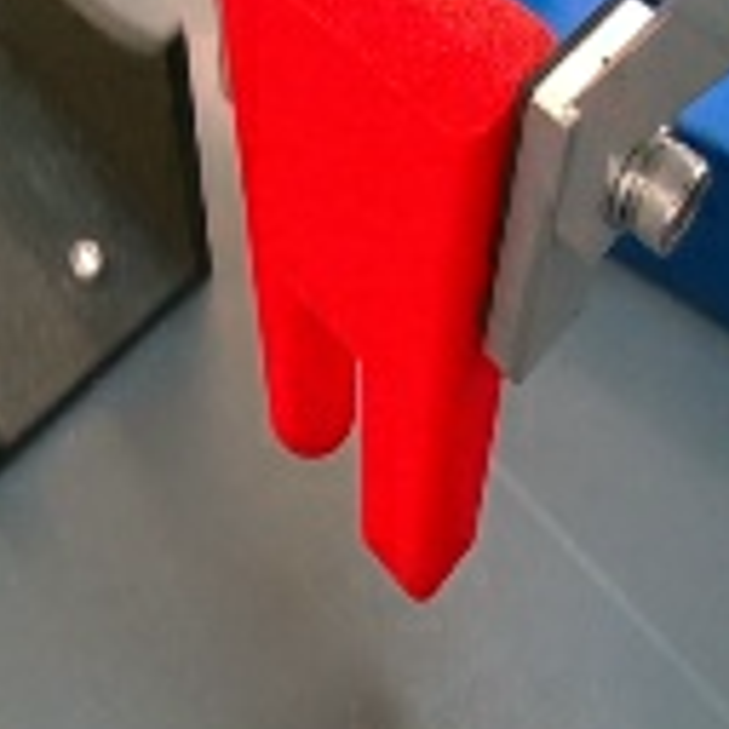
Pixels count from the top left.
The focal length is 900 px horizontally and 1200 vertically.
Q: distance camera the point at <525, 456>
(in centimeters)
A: ~26.7 cm
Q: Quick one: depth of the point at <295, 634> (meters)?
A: ~0.240 m
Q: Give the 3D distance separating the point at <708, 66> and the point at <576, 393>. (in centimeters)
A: ~18.4 cm
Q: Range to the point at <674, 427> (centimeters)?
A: ~27.4 cm
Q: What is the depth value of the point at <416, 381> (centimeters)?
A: ~14.2 cm
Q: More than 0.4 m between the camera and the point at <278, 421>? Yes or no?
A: no
